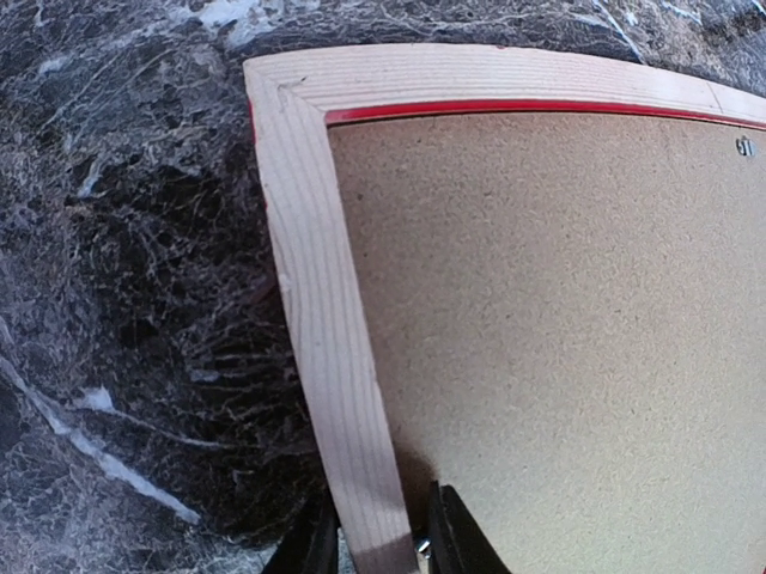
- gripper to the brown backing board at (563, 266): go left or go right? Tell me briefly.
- Right, judging by the image.
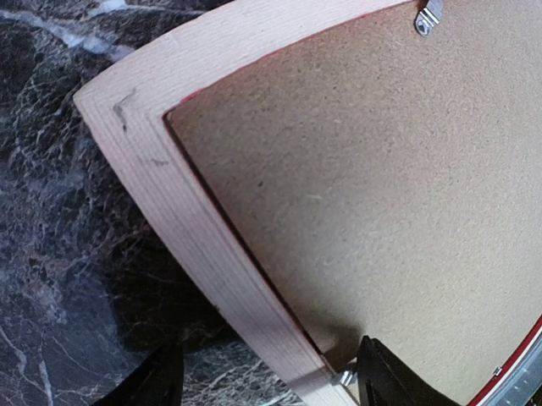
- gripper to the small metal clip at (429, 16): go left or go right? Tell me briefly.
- Right, judging by the image.
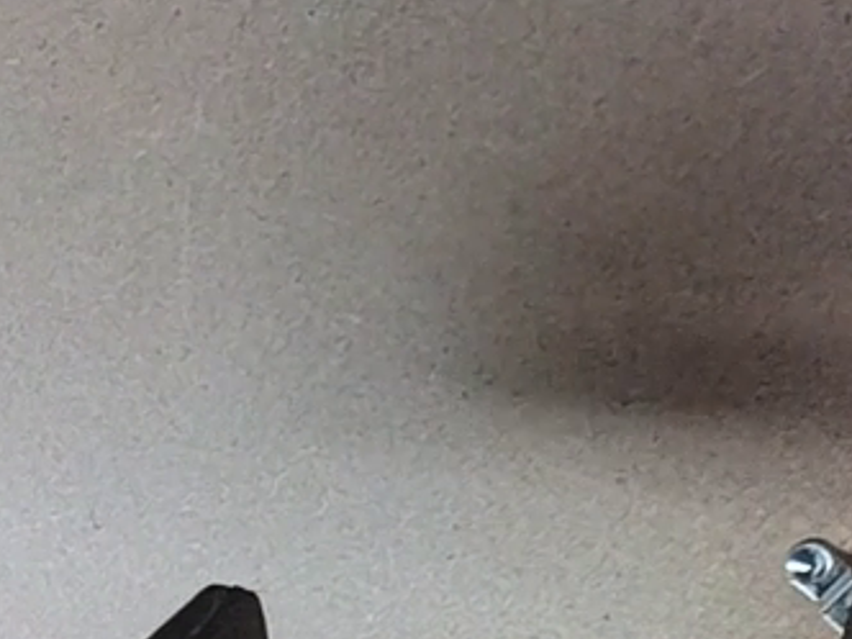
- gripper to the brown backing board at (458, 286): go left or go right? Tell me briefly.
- Left, judging by the image.
